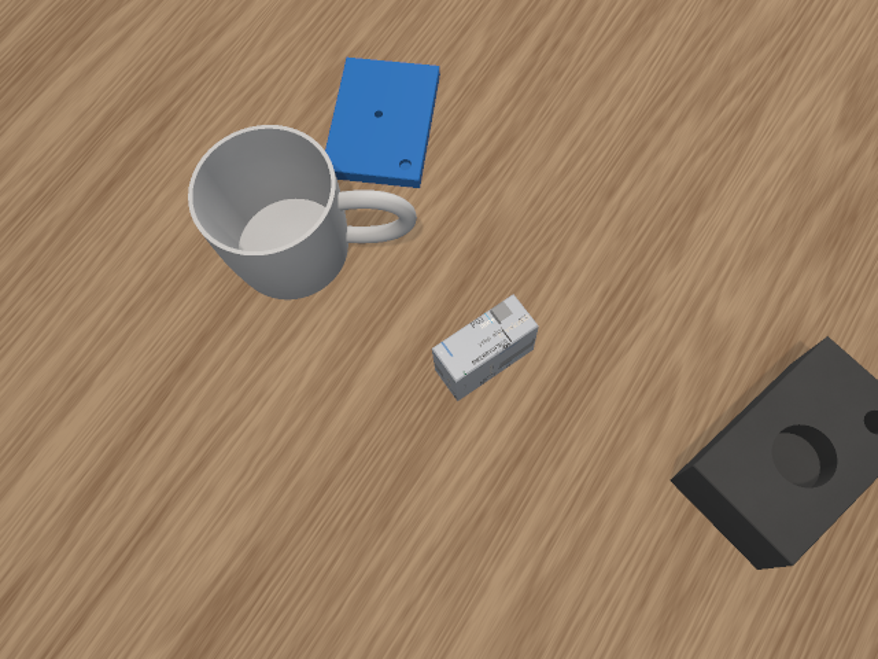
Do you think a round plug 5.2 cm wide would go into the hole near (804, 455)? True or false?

false

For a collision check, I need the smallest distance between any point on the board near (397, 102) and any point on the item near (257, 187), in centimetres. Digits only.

1.5

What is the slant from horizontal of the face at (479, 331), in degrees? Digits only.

0

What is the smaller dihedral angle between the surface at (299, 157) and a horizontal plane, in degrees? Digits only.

88

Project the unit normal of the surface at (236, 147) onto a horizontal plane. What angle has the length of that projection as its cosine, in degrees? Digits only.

0

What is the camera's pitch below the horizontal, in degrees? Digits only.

70

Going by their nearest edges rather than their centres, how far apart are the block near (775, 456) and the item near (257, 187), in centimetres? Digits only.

19.5

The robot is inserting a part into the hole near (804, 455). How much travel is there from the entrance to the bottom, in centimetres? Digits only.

1.9

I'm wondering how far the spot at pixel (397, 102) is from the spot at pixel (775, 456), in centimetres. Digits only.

30.7

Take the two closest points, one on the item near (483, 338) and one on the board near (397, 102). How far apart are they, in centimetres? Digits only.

10.5

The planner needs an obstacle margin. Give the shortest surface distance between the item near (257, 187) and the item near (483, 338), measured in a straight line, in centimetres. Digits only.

6.8

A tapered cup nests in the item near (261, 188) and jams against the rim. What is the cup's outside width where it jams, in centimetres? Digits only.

7.4

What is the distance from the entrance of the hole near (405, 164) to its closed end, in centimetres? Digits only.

0.4

